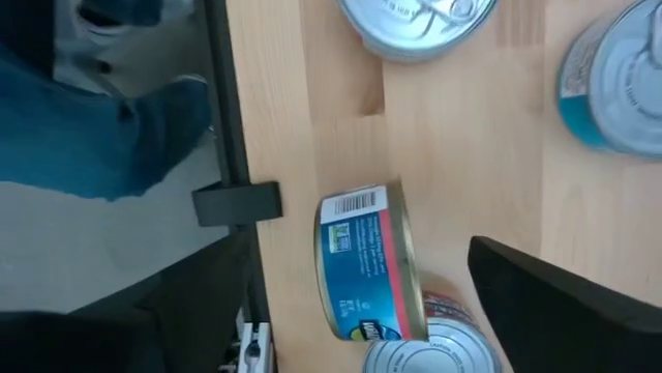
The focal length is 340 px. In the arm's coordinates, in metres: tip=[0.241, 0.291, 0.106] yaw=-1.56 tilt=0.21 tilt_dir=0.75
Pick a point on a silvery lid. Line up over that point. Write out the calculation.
Silvery lid: pixel (458, 351)
Going straight down, the gripper lands at: (371, 210)
Gap right in the image ≈ 0.053 m
Gap up in the image ≈ -0.097 m
Image right, in the arm's axes = (cos(yaw), sin(yaw)) = (cos(-1.56), sin(-1.56)) = (0.011, -1.000)
Image up, in the arm's axes = (-sin(yaw), cos(yaw)) = (1.000, 0.011)
Move = gap right · image right + gap up · image up = 0.053 · (0.011, -1.000) + (-0.097) · (1.000, 0.011) = (-0.096, -0.054) m
Goal = tip + move = (0.241, 0.291) + (-0.096, -0.054) = (0.145, 0.237) m
Length of the move = √((-0.096)² + (-0.054)²) = 0.110 m
Lined up before the move (within 0.02 m)? 0.110 ≥ 0.02, so no
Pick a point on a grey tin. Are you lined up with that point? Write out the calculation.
Grey tin: pixel (410, 29)
Going straight down, the gripper lands at: (371, 210)
Gap right in the image ≈ 0.016 m
Gap up in the image ≈ 0.084 m
Image right, in the arm's axes = (cos(yaw), sin(yaw)) = (cos(-1.56), sin(-1.56)) = (0.011, -1.000)
Image up, in the arm's axes = (-sin(yaw), cos(yaw)) = (1.000, 0.011)
Move = gap right · image right + gap up · image up = 0.016 · (0.011, -1.000) + 0.084 · (1.000, 0.011) = (0.084, -0.015) m
Goal = tip + move = (0.241, 0.291) + (0.084, -0.015) = (0.325, 0.276) m
Length of the move = √(0.084² + (-0.015)²) = 0.085 m
Lined up (within 0.02 m)? 0.085 ≥ 0.02, so no
